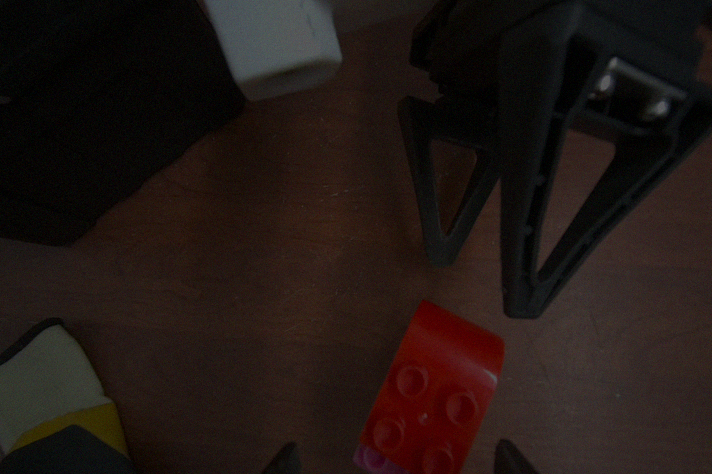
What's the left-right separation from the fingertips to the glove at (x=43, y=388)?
9.3 inches to the left

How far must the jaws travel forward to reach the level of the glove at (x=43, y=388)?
3.4 inches

